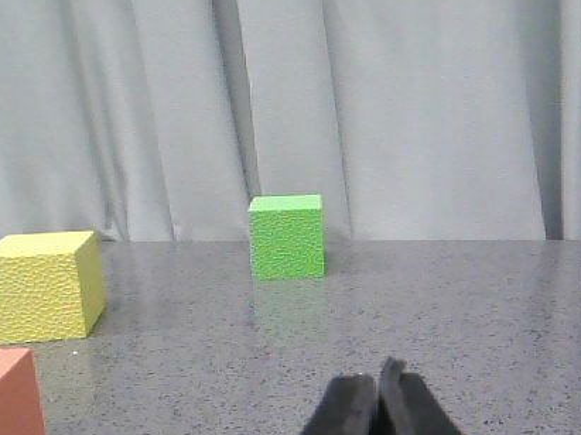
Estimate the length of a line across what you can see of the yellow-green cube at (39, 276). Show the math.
Real size ≈ 7.4 cm
Edge pixels: (35, 235), (46, 339)
Apparent size = √((46 − 35)² + (339 − 235)²) = 105 px
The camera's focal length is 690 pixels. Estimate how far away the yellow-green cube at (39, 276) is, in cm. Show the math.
Distance from the camera = focal length × real size ÷ apparent size = 690 × 7.4 ÷ 105 = 48.6 cm
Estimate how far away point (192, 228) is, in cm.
71.8
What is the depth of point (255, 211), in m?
0.57
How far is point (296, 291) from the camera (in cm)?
55.6
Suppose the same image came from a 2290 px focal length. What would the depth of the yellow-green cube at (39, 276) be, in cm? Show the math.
Distance from the camera = focal length × real size ÷ apparent size = 2290 × 7.4 ÷ 105 = 161.4 cm
